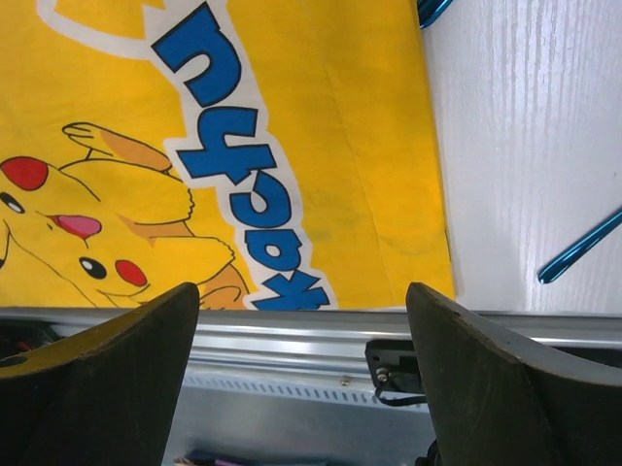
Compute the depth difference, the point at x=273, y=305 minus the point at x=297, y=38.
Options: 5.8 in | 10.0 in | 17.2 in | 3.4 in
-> 5.8 in
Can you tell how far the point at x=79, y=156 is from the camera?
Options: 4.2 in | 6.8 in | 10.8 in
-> 10.8 in
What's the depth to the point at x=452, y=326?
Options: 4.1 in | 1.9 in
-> 4.1 in
